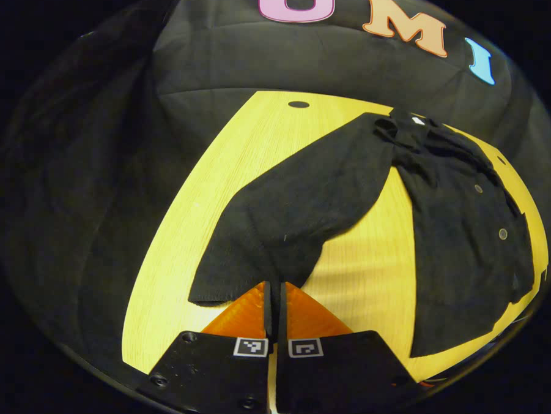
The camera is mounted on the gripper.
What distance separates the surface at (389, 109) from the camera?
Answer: 45.2 centimetres.
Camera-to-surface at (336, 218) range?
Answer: 18.8 centimetres.
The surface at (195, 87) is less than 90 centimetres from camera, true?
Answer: Yes.
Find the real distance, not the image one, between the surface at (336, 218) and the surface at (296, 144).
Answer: 16.9 centimetres.
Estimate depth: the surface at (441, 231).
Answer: 17.2 centimetres.
